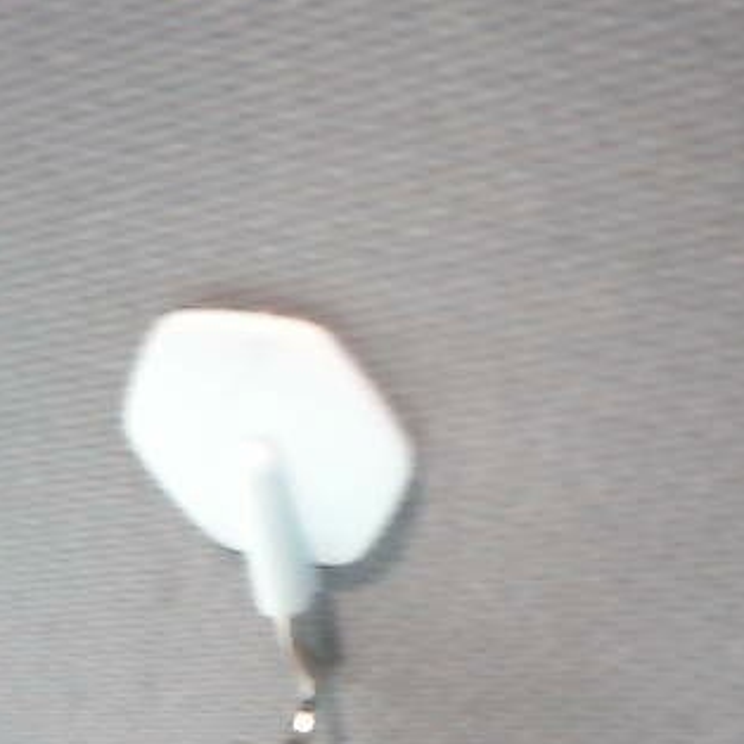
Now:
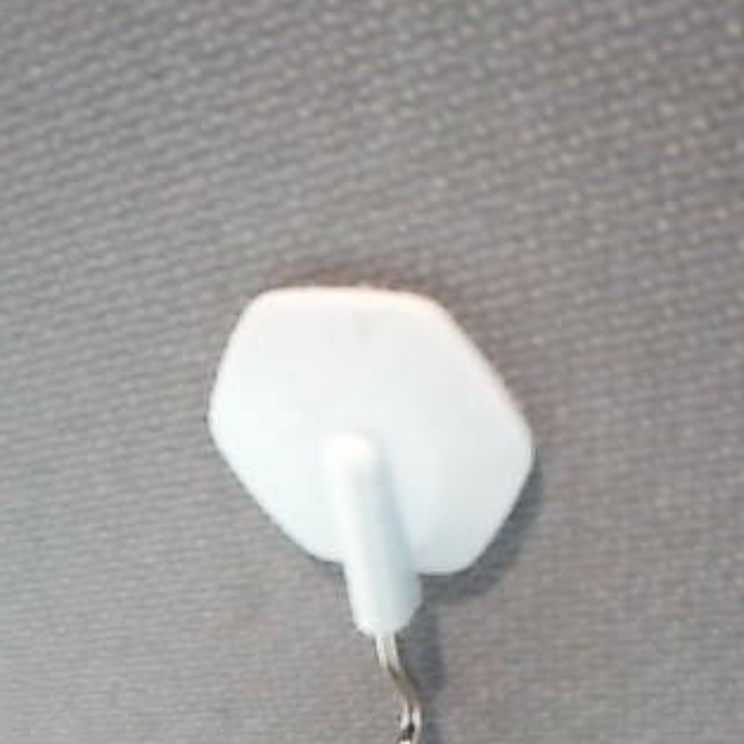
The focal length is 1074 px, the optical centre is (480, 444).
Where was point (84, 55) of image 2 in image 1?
[4, 98]
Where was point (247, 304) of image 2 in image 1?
[156, 321]
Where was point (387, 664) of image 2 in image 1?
[285, 644]
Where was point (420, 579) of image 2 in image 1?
[316, 569]
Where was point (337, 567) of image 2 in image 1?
[243, 557]
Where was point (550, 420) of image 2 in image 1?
[427, 433]
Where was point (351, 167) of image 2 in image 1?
[245, 207]
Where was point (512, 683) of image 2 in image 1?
[402, 663]
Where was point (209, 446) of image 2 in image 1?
[124, 445]
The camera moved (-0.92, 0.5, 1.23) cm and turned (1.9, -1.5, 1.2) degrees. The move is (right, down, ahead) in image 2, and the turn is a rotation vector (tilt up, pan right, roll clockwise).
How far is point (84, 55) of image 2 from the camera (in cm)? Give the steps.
Match in image 1: (4, 98)
Lens distortion: small
Without the rotation = (4, 98) rotated by (-1.9, 1.5, -1.2) degrees = (35, 150)
Disparity in y = 150 − 55 = 95 px
Pixels from centre = 150 − 444 = -294 px
Depth = (focal length × move down − pixels from centre × move ahead) ÷ disparity = (1074 × 0.5 − (-294) × 1.23) ÷ 95 = (537 − (-361.62)) ÷ 95 = 898.62 ÷ 95 = 9.5 cm
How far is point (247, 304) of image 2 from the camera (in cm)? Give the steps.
Match in image 1: (156, 321)
Lens distortion: small
Without the rotation = (156, 321) rotated by (-1.9, 1.5, -1.2) degrees = (185, 364)
Disparity in x = 185 − 247 = -62 px
Pixels from centre = 185 − 480 = -295 px
Depth = (focal length × move right − pixels from centre × move ahead) ÷ disparity = (1074 × (-0.92) − (-295) × 1.23) ÷ (-62) = (-988.08 − (-362.85)) ÷ (-62) = -625.23 ÷ (-62) = 10.1 cm
